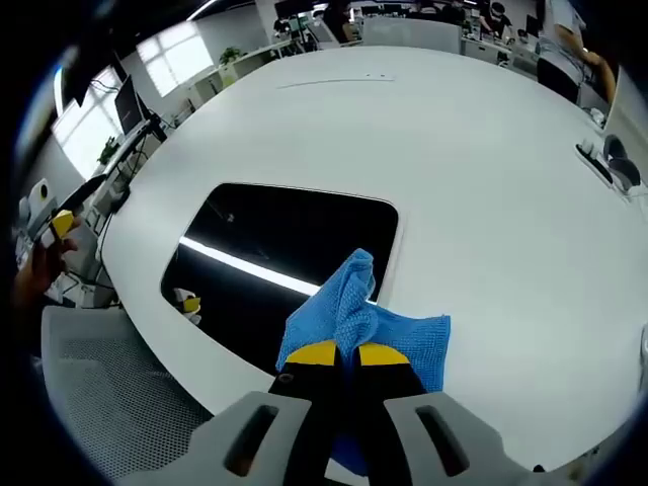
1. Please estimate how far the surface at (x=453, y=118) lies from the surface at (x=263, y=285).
approx. 33 centimetres
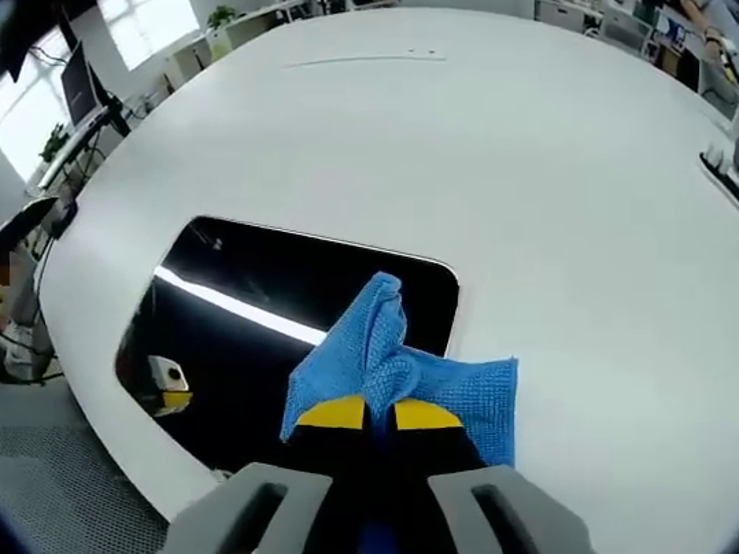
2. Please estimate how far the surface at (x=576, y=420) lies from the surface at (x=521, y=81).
approx. 38 centimetres
